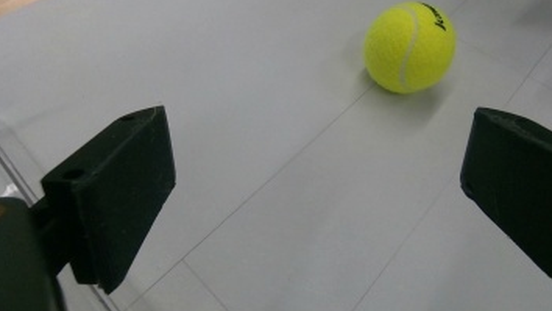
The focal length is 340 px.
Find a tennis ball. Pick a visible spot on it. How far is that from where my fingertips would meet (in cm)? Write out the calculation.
Where the fingertips would meet: pixel (311, 138), depth ≈ 10.8 cm
Tennis ball: pixel (409, 38), depth ≈ 22.9 cm
Ahead = object depth - fingertip depth = 22.9 - 10.8 = 12.1 cm
Right of the fingertips ≈ 7.2 cm
Down from the fingertips ≈ -7.4 cm
Total distance = √(ahead² + right² + down²) = √(12.1² + 7.2² + (-7.4)²) = 15.9 cm
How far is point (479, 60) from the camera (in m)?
0.308
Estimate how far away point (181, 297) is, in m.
0.187
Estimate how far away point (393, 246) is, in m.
0.210
